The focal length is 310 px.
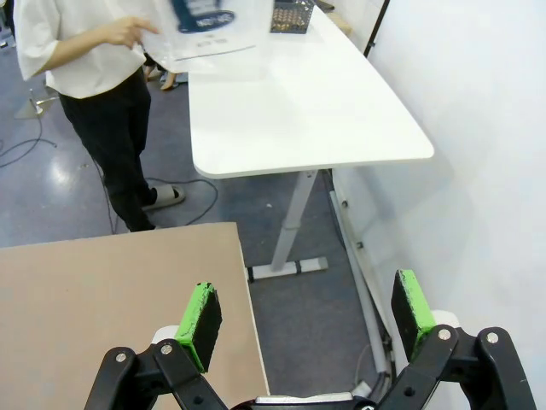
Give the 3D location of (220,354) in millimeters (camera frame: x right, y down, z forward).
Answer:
(-76, 194, 385)

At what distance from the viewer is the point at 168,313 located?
0.396 metres

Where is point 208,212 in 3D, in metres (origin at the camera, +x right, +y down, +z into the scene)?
(-0.357, 0.005, 1.592)

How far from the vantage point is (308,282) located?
145.4cm

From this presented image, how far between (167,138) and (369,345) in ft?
5.376

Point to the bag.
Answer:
[206,26]

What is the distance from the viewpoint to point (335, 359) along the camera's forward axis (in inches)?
49.33

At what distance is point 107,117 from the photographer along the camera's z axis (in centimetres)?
82.8

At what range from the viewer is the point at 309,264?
58.79 inches

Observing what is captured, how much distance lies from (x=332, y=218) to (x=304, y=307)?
56.8cm

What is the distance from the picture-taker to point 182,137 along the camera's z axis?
1.862 m

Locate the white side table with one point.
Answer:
(299, 112)

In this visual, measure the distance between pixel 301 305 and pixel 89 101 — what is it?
117.9 cm

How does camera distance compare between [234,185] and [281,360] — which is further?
[234,185]

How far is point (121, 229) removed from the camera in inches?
56.01

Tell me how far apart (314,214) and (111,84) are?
125.3 centimetres

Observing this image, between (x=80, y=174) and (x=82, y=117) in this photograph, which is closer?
(x=82, y=117)

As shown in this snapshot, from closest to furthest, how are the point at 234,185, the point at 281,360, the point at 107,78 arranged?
the point at 107,78
the point at 281,360
the point at 234,185

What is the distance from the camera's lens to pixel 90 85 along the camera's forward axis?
689 mm
